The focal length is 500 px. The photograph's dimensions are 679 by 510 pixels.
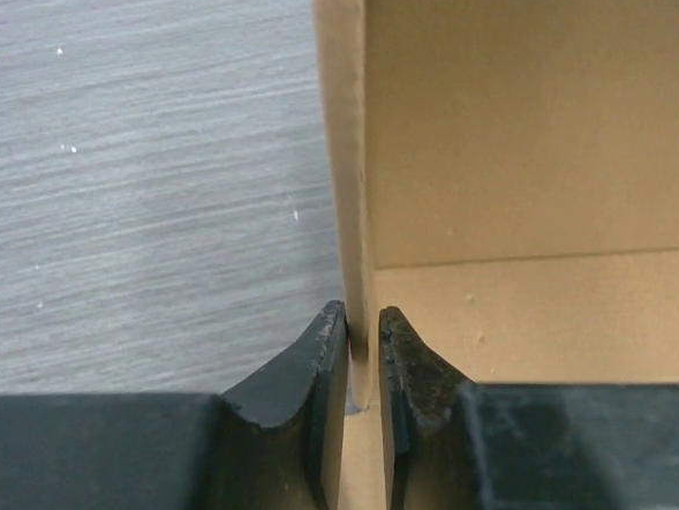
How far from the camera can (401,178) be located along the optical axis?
0.17 metres

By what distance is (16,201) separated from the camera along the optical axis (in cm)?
24.5

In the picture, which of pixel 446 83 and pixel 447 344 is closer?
pixel 446 83

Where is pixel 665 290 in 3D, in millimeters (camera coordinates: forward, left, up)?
(201, -138, -15)

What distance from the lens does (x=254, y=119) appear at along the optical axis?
259mm

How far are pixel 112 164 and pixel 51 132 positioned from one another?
4.2cm

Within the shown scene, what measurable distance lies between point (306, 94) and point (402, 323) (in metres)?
0.18

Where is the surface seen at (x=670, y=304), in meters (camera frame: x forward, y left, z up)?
(0.199, -0.139, -0.021)

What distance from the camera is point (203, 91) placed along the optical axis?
0.27 m

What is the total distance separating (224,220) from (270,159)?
0.04 meters

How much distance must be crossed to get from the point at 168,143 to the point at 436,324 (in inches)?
6.29

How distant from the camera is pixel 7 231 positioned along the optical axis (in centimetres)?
23.8

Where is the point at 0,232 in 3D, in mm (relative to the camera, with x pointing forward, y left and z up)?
(238, 156, 10)

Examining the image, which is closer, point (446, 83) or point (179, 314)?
point (446, 83)

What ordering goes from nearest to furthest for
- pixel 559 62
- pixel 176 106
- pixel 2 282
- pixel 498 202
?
1. pixel 559 62
2. pixel 498 202
3. pixel 2 282
4. pixel 176 106

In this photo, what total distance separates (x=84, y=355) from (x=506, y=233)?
0.18 metres

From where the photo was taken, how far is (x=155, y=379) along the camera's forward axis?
204mm

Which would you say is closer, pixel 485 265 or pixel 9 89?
pixel 485 265

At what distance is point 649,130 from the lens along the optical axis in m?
0.15

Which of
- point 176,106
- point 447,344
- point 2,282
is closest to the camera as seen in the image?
point 447,344

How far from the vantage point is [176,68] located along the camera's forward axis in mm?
277

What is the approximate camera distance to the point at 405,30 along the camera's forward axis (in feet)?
0.40

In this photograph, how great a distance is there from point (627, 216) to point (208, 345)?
175 mm
